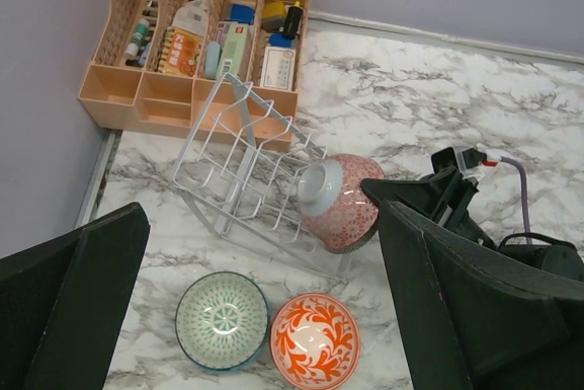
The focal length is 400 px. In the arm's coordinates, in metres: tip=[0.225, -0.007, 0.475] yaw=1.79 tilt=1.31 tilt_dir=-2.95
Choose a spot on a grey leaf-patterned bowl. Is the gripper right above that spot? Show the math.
Grey leaf-patterned bowl: pixel (223, 311)
Spot straight below the gripper: (251, 305)
Error right in the picture ≈ -0.037 m
Error up in the picture ≈ -0.006 m
Picture right, in the arm's axes = (cos(yaw), sin(yaw)) = (cos(1.79), sin(1.79)) = (-0.217, 0.976)
Picture up, in the arm's axes = (-sin(yaw), cos(yaw)) = (-0.976, -0.217)
Move = error right × picture right + error up × picture up = -0.037 × (-0.217, 0.976) + (-0.006) × (-0.976, -0.217) = (0.014, -0.035) m
New position = tip + move = (0.225, -0.007) + (0.014, -0.035) = (0.239, -0.042) m
Distance to move = √(0.014² + (-0.035)²) = 0.038 m
Lined up (within 0.02 m)? 0.038 ≥ 0.02, so no
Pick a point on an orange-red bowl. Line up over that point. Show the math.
Orange-red bowl: pixel (315, 341)
Spot straight below the gripper: (251, 305)
Error right in the picture ≈ 0.087 m
Error up in the picture ≈ -0.045 m
Picture right, in the arm's axes = (cos(yaw), sin(yaw)) = (cos(1.79), sin(1.79)) = (-0.217, 0.976)
Picture up, in the arm's axes = (-sin(yaw), cos(yaw)) = (-0.976, -0.217)
Move = error right × picture right + error up × picture up = 0.087 × (-0.217, 0.976) + (-0.045) × (-0.976, -0.217) = (0.025, 0.095) m
New position = tip + move = (0.225, -0.007) + (0.025, 0.095) = (0.250, 0.088) m
Distance to move = √(0.025² + 0.095²) = 0.098 m
Already lined up (within 0.02 m)? 0.098 ≥ 0.02, so no
